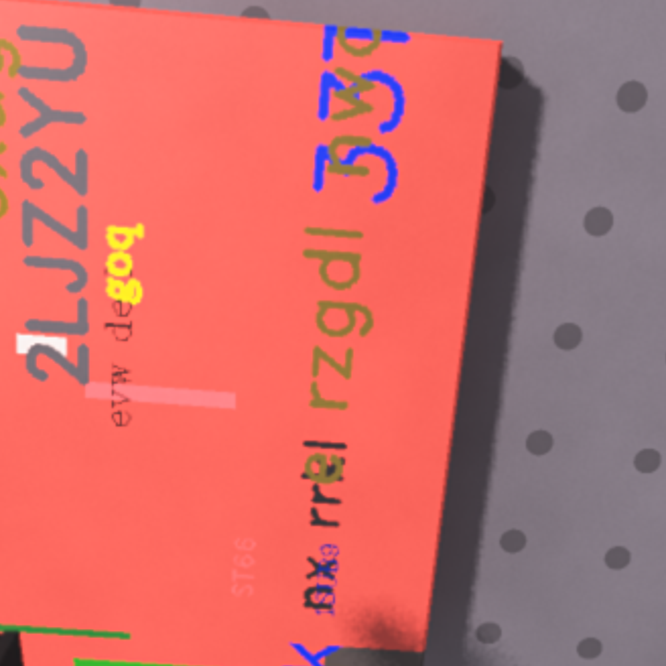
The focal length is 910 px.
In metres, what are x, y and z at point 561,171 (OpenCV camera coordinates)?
(0.049, -0.034, 0.193)

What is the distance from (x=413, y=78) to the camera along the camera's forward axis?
0.17 meters

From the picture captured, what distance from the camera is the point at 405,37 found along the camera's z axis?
16.7 cm

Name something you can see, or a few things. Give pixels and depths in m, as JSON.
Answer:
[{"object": "box", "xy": [135, 325], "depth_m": 0.183}]

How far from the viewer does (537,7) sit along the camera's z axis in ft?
0.61

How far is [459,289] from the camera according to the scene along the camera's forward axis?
18.0 cm

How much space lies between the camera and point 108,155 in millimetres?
174

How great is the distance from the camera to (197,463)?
0.627ft

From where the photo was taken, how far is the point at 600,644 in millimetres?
226

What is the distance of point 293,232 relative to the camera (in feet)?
0.58

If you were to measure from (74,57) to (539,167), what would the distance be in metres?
0.10

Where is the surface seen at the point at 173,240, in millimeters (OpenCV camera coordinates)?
(-31, -18, 178)
